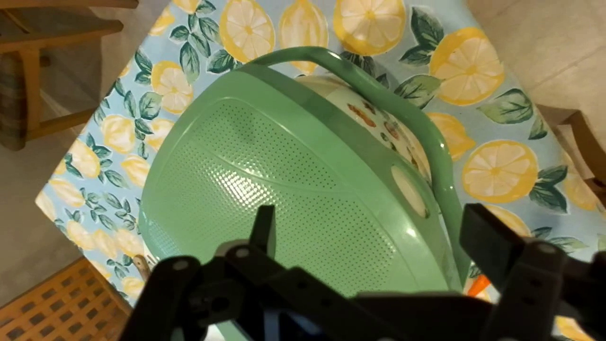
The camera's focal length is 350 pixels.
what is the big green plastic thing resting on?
it's resting on the table, on top of the tablecloth.
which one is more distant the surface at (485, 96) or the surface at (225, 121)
surface at (485, 96)
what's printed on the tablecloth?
lemons and green leaves
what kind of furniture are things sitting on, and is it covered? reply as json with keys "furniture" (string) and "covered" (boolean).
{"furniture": "table", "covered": true}
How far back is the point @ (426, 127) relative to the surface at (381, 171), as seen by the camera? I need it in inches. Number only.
4.0
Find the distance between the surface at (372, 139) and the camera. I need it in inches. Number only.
9.2
